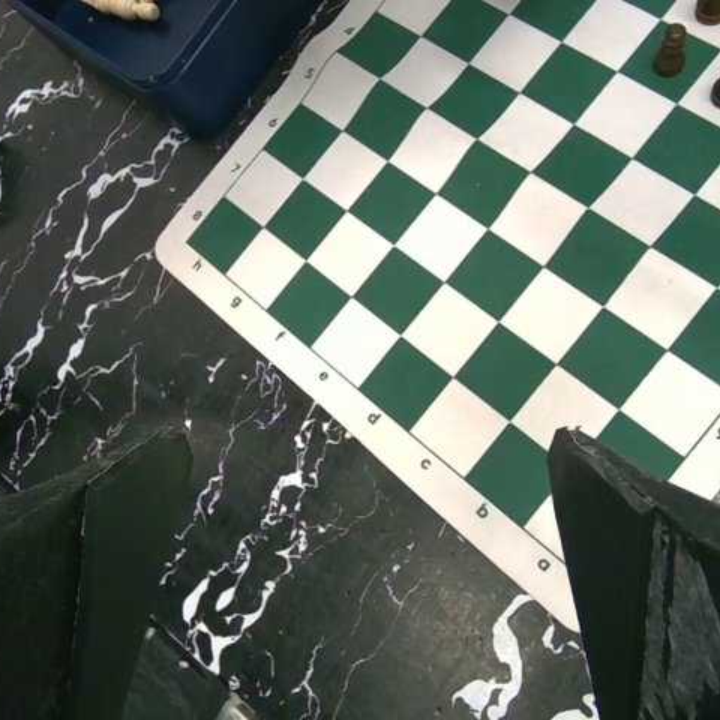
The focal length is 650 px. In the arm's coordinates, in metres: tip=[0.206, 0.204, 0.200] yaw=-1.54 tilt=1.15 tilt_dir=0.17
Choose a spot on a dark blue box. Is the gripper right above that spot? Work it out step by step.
Dark blue box: at (198, 53)
Spot straight below the gripper: (487, 491)
Offset right in the image ≈ -0.141 m
Offset up in the image ≈ 0.240 m
Image right, in the arm's axes = (cos(yaw), sin(yaw)) = (cos(-1.54), sin(-1.54)) = (0.031, -1.000)
Image up, in the arm's axes = (-sin(yaw), cos(yaw)) = (1.000, 0.031)
Move = offset right × image right + offset up × image up = -0.141 × (0.031, -1.000) + 0.240 × (1.000, 0.031) = (0.236, 0.148) m
New position = tip + move = (0.206, 0.204) + (0.236, 0.148) = (0.442, 0.352) m
Distance to move = √(0.236² + 0.148²) = 0.279 m
Lined up (within 0.02 m)? 0.279 ≥ 0.02, so no
